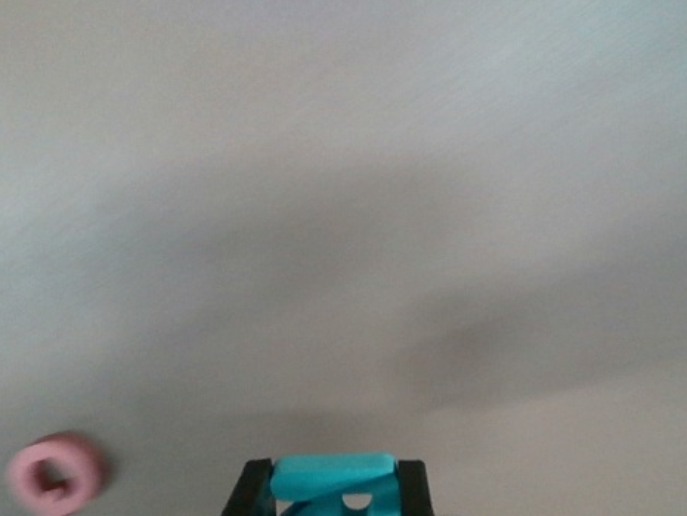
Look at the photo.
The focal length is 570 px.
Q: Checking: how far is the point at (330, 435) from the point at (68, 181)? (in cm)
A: 13.5 cm
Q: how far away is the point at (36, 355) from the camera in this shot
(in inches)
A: 8.8 in
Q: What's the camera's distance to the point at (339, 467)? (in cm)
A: 14.9 cm
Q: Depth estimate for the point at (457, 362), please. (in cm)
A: 21.0 cm
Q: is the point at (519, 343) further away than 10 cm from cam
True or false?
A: true
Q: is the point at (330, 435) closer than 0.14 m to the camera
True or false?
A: false
